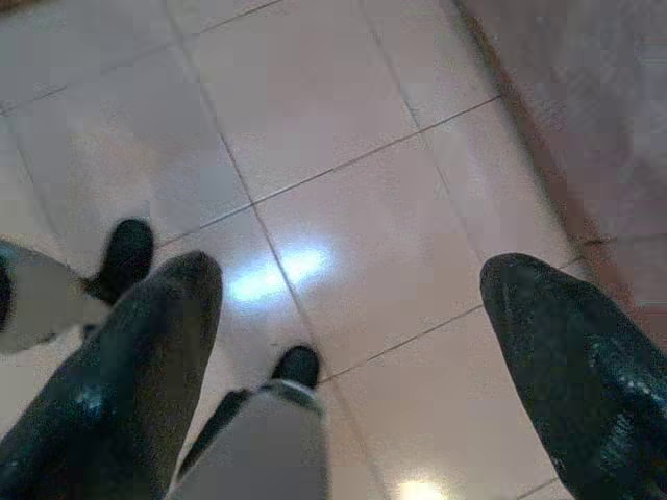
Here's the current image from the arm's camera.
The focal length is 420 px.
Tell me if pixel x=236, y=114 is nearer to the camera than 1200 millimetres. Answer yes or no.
yes
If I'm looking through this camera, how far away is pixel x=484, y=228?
It's 669 millimetres away.
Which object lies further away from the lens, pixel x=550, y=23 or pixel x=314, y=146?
Pixel x=314, y=146 lies farther out.
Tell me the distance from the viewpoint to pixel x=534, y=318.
Estimated at 78 millimetres.
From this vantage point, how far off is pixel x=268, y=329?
Looks like 652 millimetres.
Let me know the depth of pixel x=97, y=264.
It's roughly 653 millimetres from the lens.
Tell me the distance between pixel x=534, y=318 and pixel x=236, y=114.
roughly 669 millimetres
